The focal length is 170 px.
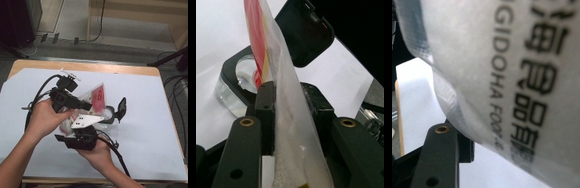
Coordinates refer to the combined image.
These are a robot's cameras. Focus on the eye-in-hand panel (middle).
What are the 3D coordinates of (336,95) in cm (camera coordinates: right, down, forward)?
(10.2, 0.3, 39.5)

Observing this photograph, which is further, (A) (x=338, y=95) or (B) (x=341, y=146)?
(A) (x=338, y=95)

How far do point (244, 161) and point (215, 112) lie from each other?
0.223 m

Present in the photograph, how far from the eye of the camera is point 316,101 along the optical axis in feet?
0.296

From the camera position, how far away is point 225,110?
262 mm

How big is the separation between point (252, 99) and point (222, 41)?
0.162 meters

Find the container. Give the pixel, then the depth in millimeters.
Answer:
(231, 92), 210 millimeters

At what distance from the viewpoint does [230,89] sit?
20.7cm

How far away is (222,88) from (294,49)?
0.108 metres

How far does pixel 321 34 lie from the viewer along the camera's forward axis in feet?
0.655

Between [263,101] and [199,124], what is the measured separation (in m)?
0.193

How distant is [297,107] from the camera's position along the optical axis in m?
0.083

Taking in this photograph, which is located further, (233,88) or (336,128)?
(233,88)

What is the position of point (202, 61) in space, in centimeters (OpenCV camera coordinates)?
(-14.6, -5.4, 26.8)

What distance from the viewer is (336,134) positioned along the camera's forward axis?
0.247 ft

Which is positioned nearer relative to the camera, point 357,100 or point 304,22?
point 304,22

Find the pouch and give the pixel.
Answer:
(293, 120)

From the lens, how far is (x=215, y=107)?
0.256 metres

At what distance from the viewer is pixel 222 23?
0.311 metres
